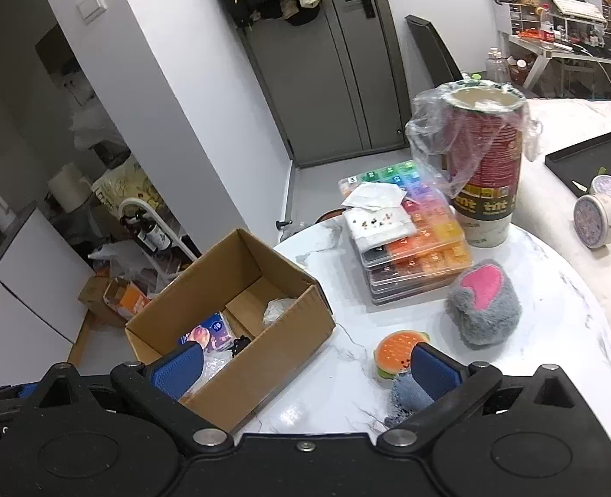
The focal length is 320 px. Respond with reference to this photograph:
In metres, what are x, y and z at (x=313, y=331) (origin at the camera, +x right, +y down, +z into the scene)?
(0.008, 0.087, 0.333)

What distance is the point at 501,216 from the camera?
354 millimetres

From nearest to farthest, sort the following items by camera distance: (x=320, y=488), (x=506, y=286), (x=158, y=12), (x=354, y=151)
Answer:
(x=320, y=488) < (x=506, y=286) < (x=158, y=12) < (x=354, y=151)

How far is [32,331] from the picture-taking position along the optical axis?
1.18m

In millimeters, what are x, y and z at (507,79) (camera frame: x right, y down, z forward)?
(955, -819, 1167)

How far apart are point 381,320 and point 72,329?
5.920ft

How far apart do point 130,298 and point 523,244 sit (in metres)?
1.46

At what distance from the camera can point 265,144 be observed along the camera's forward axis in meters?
1.59

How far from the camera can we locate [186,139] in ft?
3.02

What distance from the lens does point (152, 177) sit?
1015 millimetres

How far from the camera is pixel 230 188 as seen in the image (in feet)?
3.61

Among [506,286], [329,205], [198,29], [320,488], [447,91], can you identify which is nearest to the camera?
[320,488]

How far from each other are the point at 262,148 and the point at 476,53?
51.81 inches

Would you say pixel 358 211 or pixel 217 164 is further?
pixel 217 164

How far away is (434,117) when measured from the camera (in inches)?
12.59

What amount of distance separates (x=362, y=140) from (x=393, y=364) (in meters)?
1.78

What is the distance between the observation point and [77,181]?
1528mm

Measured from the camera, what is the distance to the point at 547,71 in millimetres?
1179

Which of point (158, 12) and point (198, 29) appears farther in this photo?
point (198, 29)

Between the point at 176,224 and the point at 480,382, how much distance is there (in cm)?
125.9

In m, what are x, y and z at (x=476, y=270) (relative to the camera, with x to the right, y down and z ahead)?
(0.178, 0.021, 0.304)

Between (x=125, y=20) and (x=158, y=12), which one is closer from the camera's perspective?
(x=125, y=20)

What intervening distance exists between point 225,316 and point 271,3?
1.41 meters
